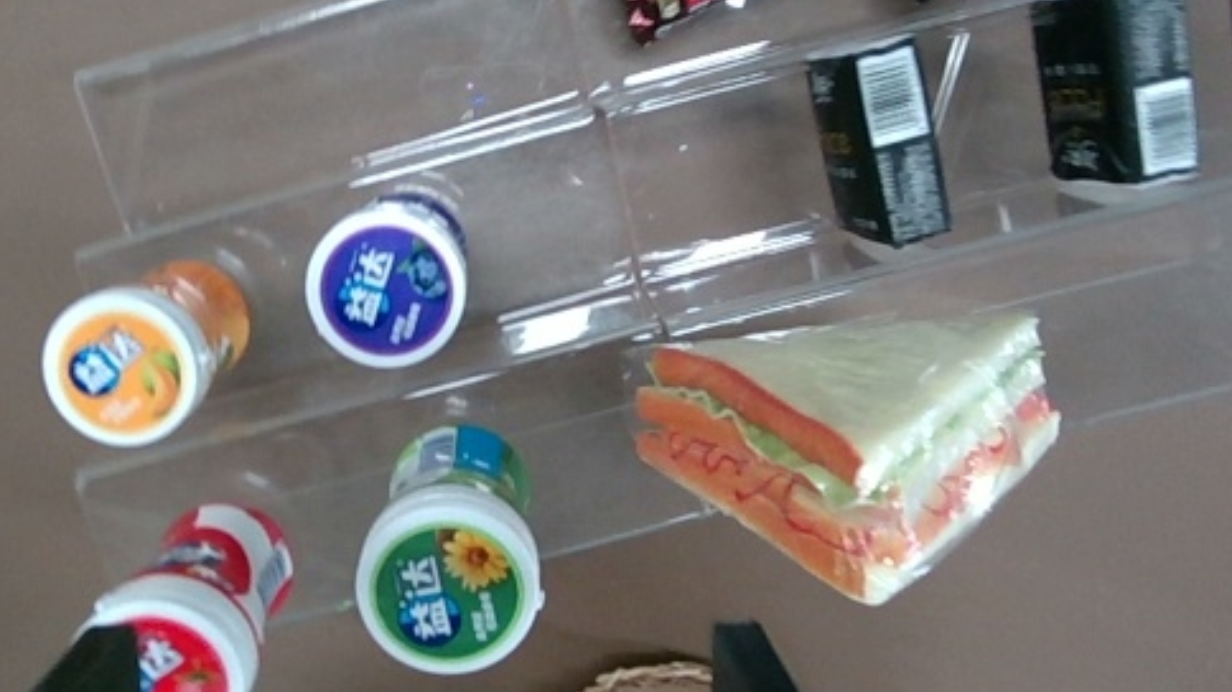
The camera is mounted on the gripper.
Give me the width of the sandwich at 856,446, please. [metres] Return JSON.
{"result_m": 0.130}
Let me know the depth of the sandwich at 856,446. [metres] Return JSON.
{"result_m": 0.260}
